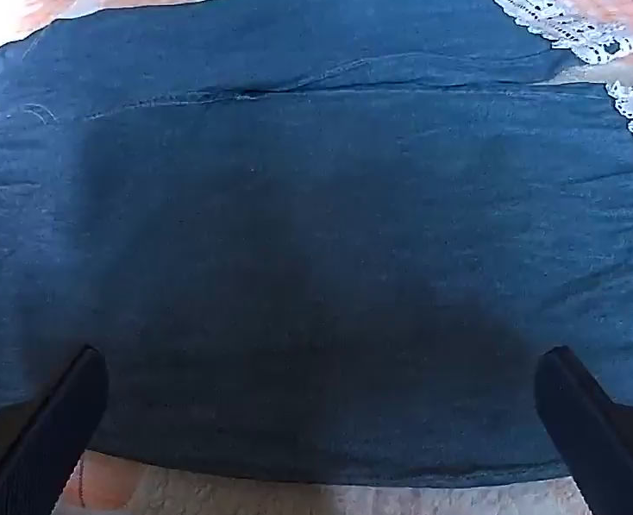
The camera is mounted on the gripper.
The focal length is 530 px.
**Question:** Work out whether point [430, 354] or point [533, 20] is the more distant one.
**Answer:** Of point [430, 354] and point [533, 20], the one farther from the camera is point [533, 20].

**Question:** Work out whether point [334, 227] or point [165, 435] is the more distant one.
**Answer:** Of point [334, 227] and point [165, 435], the one farther from the camera is point [334, 227].

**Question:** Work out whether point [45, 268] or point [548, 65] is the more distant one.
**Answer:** Of point [45, 268] and point [548, 65], the one farther from the camera is point [548, 65].

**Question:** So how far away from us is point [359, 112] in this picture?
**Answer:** The camera sees point [359, 112] at a depth of 0.267 meters.

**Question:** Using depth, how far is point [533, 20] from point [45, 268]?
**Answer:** Point [533, 20] and point [45, 268] sit about 0.367 meters from each other.

